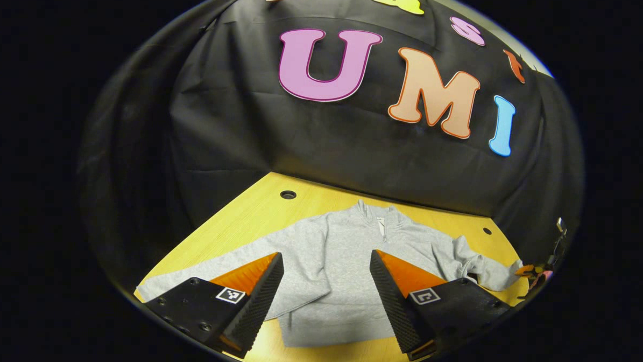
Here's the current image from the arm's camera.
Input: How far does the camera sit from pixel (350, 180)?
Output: 584 millimeters
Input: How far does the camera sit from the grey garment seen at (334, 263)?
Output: 308 millimeters
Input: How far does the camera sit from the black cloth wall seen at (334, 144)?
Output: 536 millimeters
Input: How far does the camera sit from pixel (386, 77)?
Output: 401 millimeters
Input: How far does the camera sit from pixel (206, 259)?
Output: 259 millimeters
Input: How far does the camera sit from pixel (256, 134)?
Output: 568 millimeters
